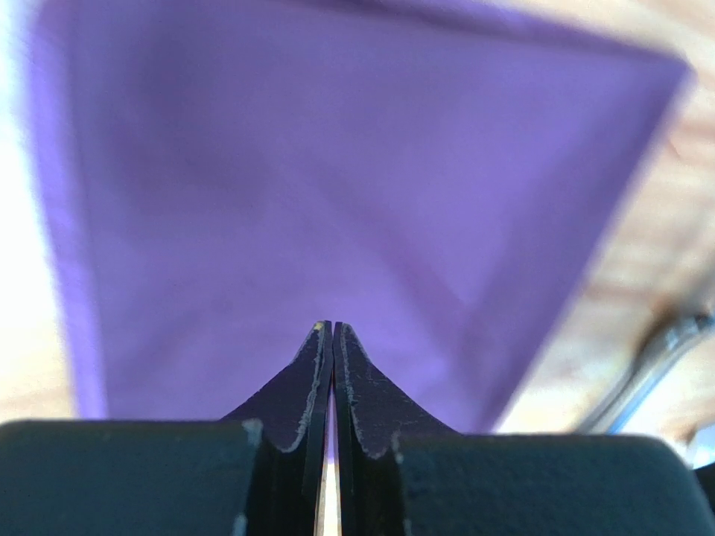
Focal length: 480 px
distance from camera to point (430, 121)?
18.9 centimeters.

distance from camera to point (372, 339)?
24.8 centimeters.

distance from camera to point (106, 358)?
19.9 centimeters.

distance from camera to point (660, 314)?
33.4 centimeters.

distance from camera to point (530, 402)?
34.2 centimeters.

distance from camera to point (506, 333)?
28.5 centimeters.

